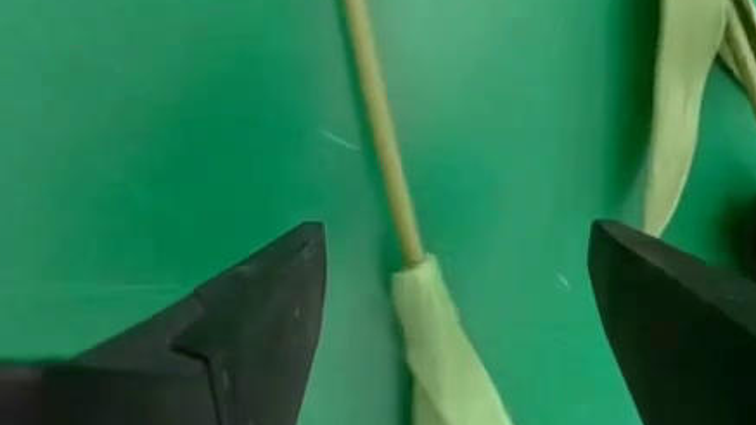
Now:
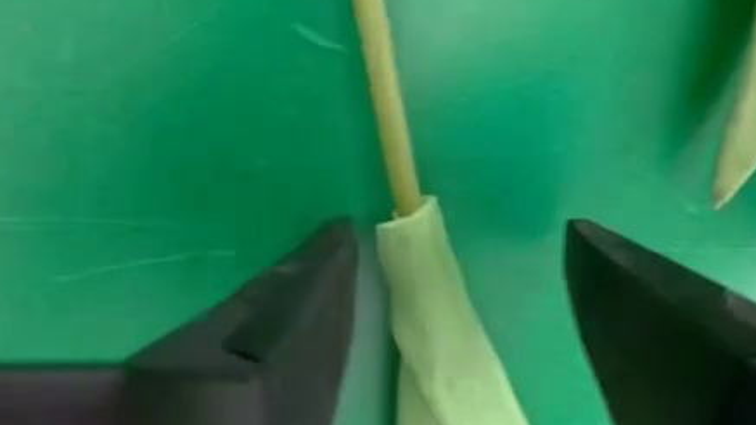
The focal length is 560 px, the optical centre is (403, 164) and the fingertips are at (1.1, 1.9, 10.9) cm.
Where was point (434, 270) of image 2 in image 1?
[438, 311]
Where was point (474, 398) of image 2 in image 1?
[475, 412]
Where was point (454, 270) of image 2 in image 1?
[453, 313]
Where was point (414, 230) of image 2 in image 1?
[420, 279]
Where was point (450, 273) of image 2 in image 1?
[450, 315]
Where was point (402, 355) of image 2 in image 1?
[415, 379]
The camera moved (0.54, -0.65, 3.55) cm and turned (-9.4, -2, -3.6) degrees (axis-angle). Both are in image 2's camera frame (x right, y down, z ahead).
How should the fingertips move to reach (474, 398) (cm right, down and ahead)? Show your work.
Match in image 1: (475, 412)
Lens distortion: small
Corrected for the turn = (475, 412) rotated by (9.4, 2, 3.6) degrees = (478, 314)
Disparity in y = 314 - 398 = -84 px
Pixels from centre = 314 - 164 = 150 px
Depth = (focal length * move down - pixels from centre * move ahead) / disparity = (560 * (-0.65) - 150 * 3.55) / (-84) = (-364 - 532.5) / (-84) = -896.5 / (-84) = 10.7 cm
Right of the camera = (x - centre x) * depth / focal length = (474 - 403) * 10.7 / 560 = 1.4 cm
Down from the camera = (y - centre y) * depth / focal length = (398 - 164) * 10.7 / 560 = 4.5 cm
Offset = (right, down, depth) - fingertips = (1.4, 4.5, 10.7) - (1.1, 1.9, 10.9) = (0.3, 2.6, -0.2) cm
Between the fingers? no
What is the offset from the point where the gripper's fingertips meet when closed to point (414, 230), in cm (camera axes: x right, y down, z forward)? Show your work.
Match in image 1: (420, 279)
Lens distortion: small
Corrected for the turn = (420, 279) rotated by (9.4, 2, 3.6) degrees = (435, 187)
Disparity in y = 187 - 230 = -43 px
Pixels from centre = 187 - 164 = 23 px
Depth = (focal length * move down - pixels from centre * move ahead) / disparity = (560 * (-0.65) - 23 * 3.55) / (-43) = (-364 - 81.65) / (-43) = -445.65 / (-43) = 10.4 cm
Right of the camera = (x - centre x) * depth / focal length = (414 - 403) * 10.4 / 560 = 0.2 cm
Down from the camera = (y - centre y) * depth / focal length = (230 - 164) * 10.4 / 560 = 1.2 cm
Offset = (right, down, depth) - fingertips = (0.2, 1.2, 10.4) - (1.1, 1.9, 10.9) = (-0.9, -0.7, -0.5) cm
Between the fingers? yes
